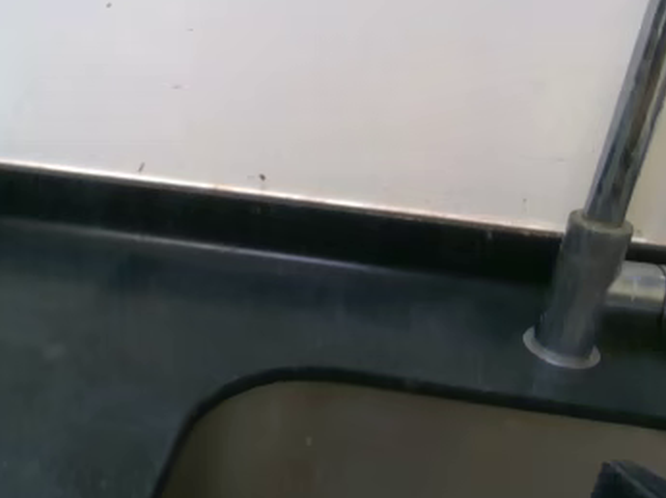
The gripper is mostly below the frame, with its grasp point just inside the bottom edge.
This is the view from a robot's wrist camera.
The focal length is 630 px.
Could you estimate how far the tap located at (634, 157) is from the fingertips of the gripper?
Answer:
32.7 cm
